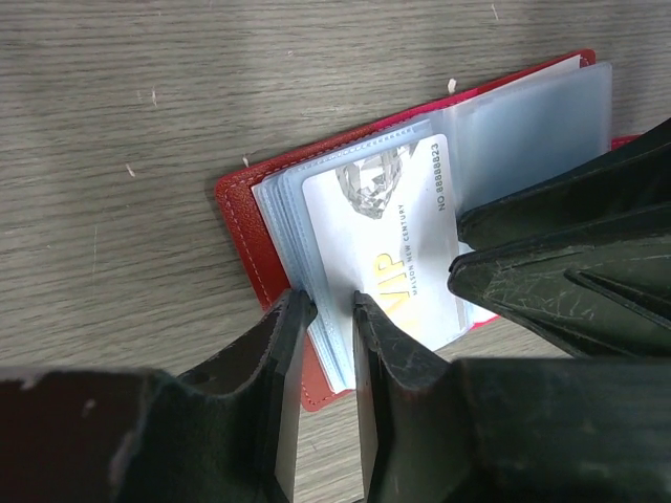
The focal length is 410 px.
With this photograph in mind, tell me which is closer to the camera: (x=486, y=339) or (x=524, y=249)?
(x=524, y=249)

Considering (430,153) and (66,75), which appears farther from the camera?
(430,153)

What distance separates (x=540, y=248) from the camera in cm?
12.1

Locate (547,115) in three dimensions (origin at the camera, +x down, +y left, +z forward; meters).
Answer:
(-0.053, -0.081, 0.157)

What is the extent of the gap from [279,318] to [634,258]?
99 millimetres

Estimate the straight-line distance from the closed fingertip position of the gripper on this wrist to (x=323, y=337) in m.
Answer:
0.016

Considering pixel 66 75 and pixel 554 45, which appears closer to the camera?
pixel 66 75

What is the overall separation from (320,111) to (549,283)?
0.298 feet

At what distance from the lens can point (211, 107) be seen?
0.409 ft

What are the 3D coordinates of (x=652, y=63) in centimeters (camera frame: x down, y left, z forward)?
(-8.4, -14.0, 18.1)

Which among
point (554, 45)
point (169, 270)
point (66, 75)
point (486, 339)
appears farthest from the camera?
point (486, 339)

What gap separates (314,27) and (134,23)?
0.169ft

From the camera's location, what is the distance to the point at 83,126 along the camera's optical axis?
0.115 m

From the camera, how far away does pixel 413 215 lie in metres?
0.149

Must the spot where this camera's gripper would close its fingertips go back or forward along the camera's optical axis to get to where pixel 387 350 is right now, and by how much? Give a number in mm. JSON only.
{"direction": "back", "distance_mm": 59}

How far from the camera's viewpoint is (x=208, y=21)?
0.117 m

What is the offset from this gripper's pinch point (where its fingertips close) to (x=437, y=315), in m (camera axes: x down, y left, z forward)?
(0.007, -0.045, 0.021)

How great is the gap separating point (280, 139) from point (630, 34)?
0.157 m

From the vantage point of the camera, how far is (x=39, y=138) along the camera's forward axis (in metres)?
0.112

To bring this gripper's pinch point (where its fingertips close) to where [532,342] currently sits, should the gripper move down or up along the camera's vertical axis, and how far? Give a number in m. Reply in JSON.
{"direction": "down", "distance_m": 0.028}

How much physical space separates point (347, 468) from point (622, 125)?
204 millimetres

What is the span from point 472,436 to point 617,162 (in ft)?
0.450

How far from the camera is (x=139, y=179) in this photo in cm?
12.4

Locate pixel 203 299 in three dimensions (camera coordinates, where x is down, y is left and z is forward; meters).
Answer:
(0.016, 0.046, 0.143)

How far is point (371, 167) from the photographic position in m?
0.137

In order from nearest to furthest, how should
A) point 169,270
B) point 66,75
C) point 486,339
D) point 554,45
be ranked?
point 66,75
point 169,270
point 554,45
point 486,339

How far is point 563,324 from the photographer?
130mm
